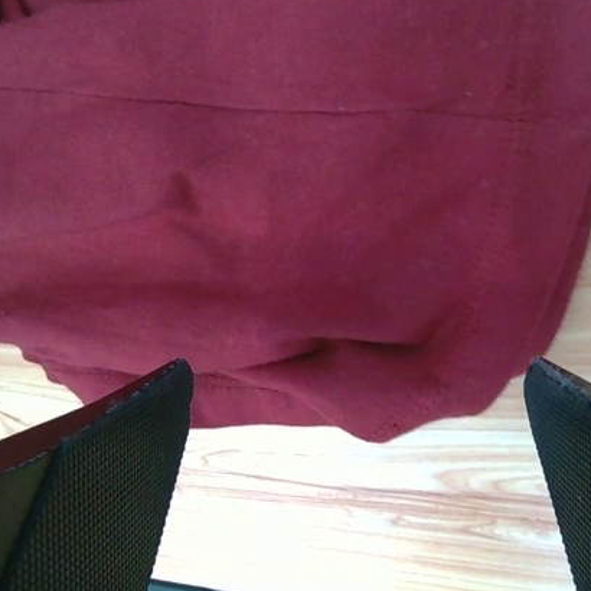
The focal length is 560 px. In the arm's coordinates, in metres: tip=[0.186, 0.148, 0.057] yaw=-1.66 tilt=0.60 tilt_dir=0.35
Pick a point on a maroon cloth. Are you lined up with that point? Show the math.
Maroon cloth: at (320, 190)
Going straight down, the gripper lands at: (387, 338)
Error right in the image ≈ -0.024 m
Error up in the image ≈ 0.044 m
Image right, in the arm's axes = (cos(yaw), sin(yaw)) = (cos(-1.66), sin(-1.66)) = (-0.089, -0.996)
Image up, in the arm's axes = (-sin(yaw), cos(yaw)) = (0.996, -0.089)
Move = error right * image right + error up * image up = -0.024 * (-0.089, -0.996) + 0.044 * (0.996, -0.089) = (0.046, 0.020) m
Target = tip + move = (0.186, 0.148) + (0.046, 0.020) = (0.232, 0.168) m
Length of the move = sqrt(0.046^2 + 0.020^2) = 0.050 m
Lined up (within 0.02 m)? 0.050 >= 0.02, so no
